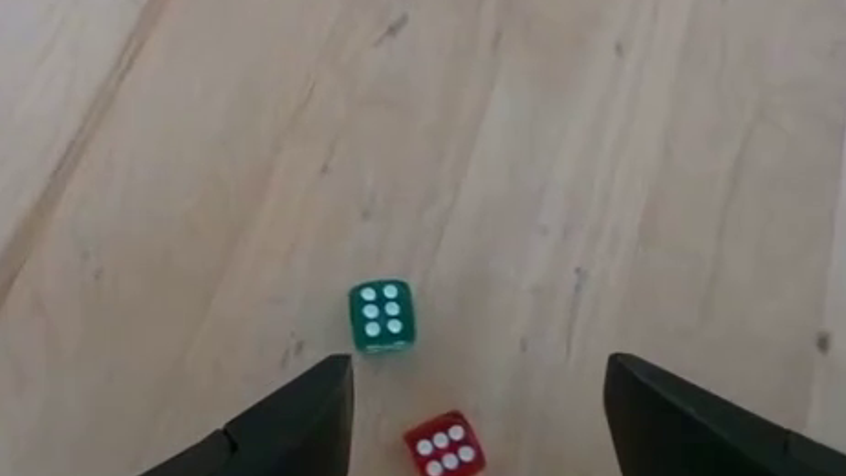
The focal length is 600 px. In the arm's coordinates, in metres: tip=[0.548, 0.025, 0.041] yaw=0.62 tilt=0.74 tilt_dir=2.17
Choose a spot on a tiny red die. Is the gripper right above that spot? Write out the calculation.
Tiny red die: at (444, 451)
Going straight down, the gripper lands at: (464, 408)
Gap right in the picture ≈ -0.006 m
Gap up in the picture ≈ -0.010 m
Picture right, in the arm's axes = (cos(yaw), sin(yaw)) = (cos(0.62), sin(0.62)) = (0.814, 0.581)
Picture up, in the arm's axes = (-sin(yaw), cos(yaw)) = (-0.581, 0.814)
Move = gap right × picture right + gap up × picture up = -0.006 × (0.814, 0.581) + (-0.010) × (-0.581, 0.814) = (0.001, -0.012) m
Goal = tip + move = (0.548, 0.025) + (0.001, -0.012) = (0.549, 0.013) m
Distance to move = √(0.001² + (-0.012)²) = 0.012 m
Lined up (within 0.02 m)? 0.012 < 0.02, so yes
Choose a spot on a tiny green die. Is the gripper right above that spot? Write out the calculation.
Tiny green die: at (381, 315)
Going straight down, the gripper lands at: (464, 408)
Gap right in the picture ≈ -0.019 m
Gap up in the picture ≈ 0.018 m
Picture right, in the arm's axes = (cos(yaw), sin(yaw)) = (cos(0.62), sin(0.62)) = (0.814, 0.581)
Picture up, in the arm's axes = (-sin(yaw), cos(yaw)) = (-0.581, 0.814)
Move = gap right × picture right + gap up × picture up = -0.019 × (0.814, 0.581) + 0.018 × (-0.581, 0.814) = (-0.026, 0.004) m
Goal = tip + move = (0.548, 0.025) + (-0.026, 0.004) = (0.522, 0.029) m
Distance to move = √((-0.026)² + 0.004²) = 0.026 m
Lined up (within 0.02 m)? 0.026 ≥ 0.02, so no
